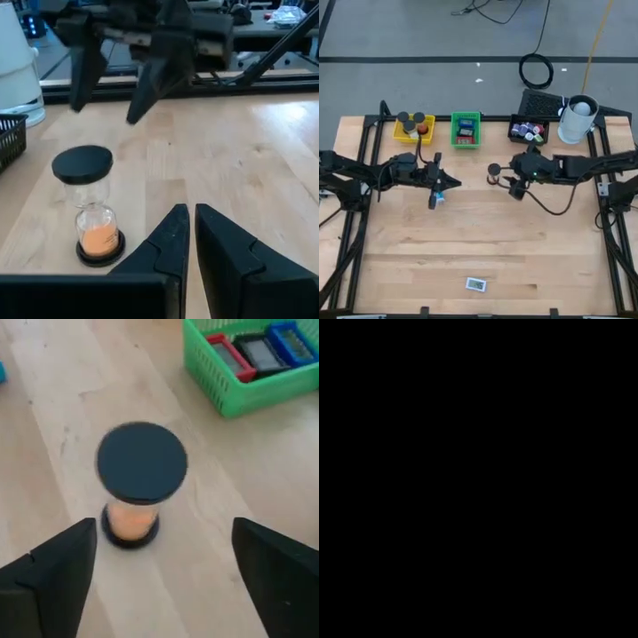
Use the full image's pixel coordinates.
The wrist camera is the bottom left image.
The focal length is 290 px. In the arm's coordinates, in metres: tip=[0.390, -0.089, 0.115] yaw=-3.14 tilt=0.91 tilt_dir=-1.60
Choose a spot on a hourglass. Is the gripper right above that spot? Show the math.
Hourglass: pixel (139, 483)
Going straight down, the gripper lands at: (145, 590)
Error right in the image ≈ -0.008 m
Error up in the image ≈ 0.031 m
Image right, in the arm's axes = (cos(yaw), sin(yaw)) = (cos(-3.14), sin(-3.14)) = (-1.000, -0.002)
Image up, in the arm's axes = (-sin(yaw), cos(yaw)) = (0.002, -1.000)
Move = error right × image right + error up × image up = -0.008 × (-1.000, -0.002) + 0.031 × (0.002, -1.000) = (0.008, -0.031) m
Goal = tip + move = (0.390, -0.089) + (0.008, -0.031) = (0.398, -0.120) m
Distance to move = √(0.008² + (-0.031)²) = 0.032 m
Lined up (within 0.02 m)? 0.032 ≥ 0.02, so no
